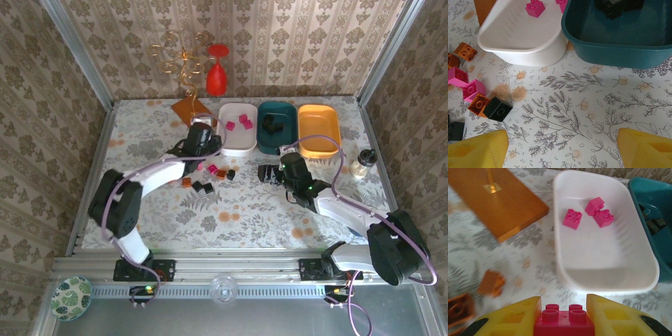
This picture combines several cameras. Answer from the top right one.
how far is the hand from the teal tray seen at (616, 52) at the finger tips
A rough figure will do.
Roughly 5in.

